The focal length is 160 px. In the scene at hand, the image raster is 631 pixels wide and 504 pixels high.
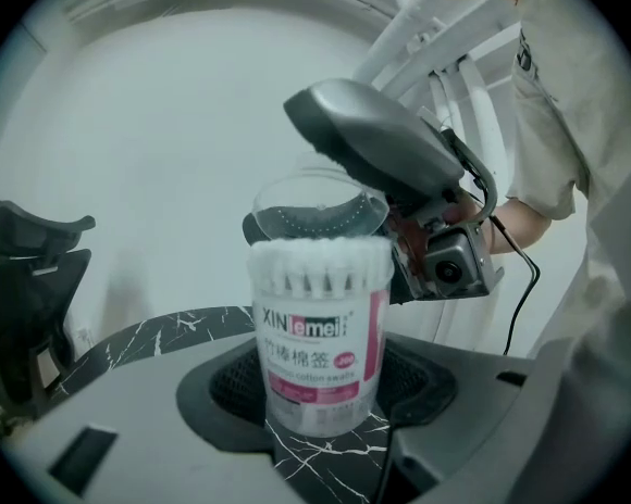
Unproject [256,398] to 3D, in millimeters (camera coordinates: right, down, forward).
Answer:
(-31, 74, 65)

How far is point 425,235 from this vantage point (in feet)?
0.369

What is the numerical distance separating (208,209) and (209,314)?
0.410m

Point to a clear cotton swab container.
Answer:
(318, 345)

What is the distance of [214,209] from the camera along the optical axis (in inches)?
23.59

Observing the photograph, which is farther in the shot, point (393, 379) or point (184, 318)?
point (184, 318)

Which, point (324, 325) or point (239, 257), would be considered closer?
point (324, 325)

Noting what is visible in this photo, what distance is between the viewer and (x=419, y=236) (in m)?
0.115

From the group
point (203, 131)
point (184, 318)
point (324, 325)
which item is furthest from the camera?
point (203, 131)

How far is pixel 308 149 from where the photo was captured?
0.689 m

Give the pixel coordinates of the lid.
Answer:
[321,209]

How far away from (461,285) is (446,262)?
0.020 meters

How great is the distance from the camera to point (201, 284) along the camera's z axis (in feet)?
1.964

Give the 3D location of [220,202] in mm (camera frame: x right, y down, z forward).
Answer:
(-386, -202, 603)

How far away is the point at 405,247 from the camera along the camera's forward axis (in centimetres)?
12.2

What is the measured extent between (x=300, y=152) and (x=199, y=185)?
1.502ft

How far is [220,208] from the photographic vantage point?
605 mm

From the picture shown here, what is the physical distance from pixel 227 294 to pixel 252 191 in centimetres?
44.3

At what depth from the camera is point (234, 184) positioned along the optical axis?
24.19 inches
